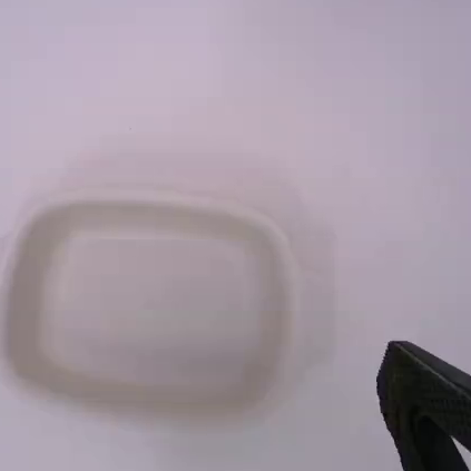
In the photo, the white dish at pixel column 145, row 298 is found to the left of the gripper.
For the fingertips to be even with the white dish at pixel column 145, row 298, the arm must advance 18.4 centimeters.
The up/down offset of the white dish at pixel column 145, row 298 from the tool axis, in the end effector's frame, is 12.3 centimeters down.
